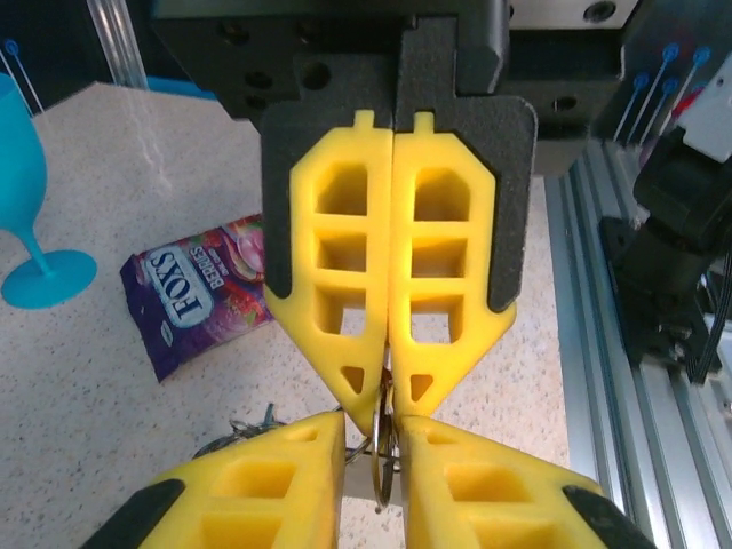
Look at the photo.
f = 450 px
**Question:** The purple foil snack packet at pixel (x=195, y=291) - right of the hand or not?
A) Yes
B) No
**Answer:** B

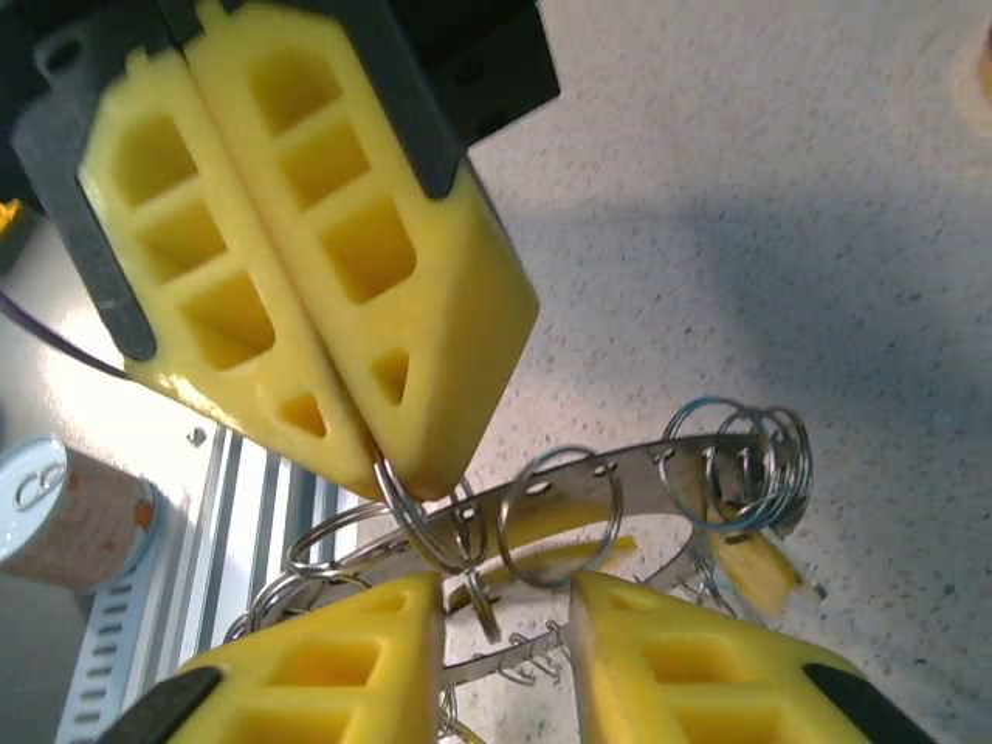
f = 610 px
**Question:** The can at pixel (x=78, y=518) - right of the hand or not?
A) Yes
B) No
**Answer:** B

